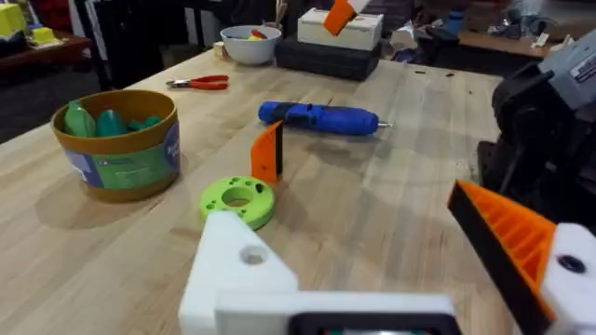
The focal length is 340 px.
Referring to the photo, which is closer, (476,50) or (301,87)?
(301,87)

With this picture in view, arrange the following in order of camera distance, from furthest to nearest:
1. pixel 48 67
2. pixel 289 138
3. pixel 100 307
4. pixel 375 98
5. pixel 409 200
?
1. pixel 48 67
2. pixel 375 98
3. pixel 289 138
4. pixel 409 200
5. pixel 100 307

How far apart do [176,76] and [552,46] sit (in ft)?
5.676

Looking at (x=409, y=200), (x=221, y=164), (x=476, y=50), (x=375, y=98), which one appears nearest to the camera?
(x=409, y=200)

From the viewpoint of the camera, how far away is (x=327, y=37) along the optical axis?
804 millimetres

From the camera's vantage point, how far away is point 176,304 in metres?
0.313

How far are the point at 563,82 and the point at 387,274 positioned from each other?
27.9cm

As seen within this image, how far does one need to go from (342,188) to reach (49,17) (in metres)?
3.901

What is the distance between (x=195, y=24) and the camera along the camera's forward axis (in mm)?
2611

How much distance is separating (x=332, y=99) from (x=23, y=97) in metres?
3.131

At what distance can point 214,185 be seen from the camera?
0.427 m

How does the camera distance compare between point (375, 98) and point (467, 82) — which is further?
point (467, 82)

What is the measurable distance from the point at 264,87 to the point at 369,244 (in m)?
0.485

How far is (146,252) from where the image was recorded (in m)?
0.362

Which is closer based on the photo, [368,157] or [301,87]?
[368,157]

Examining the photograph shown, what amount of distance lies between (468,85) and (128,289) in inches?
31.50

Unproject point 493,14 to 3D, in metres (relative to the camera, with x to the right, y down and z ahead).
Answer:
(1.022, -0.810, 1.751)

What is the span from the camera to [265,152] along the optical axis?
1.446 feet

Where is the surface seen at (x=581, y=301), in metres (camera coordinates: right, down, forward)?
(0.102, 0.047, 0.121)

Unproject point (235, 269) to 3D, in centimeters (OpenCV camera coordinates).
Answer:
(-2.3, 3.7, 12.8)

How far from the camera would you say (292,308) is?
0.329ft

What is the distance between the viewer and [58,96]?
9.238ft

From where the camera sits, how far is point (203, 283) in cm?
12.2
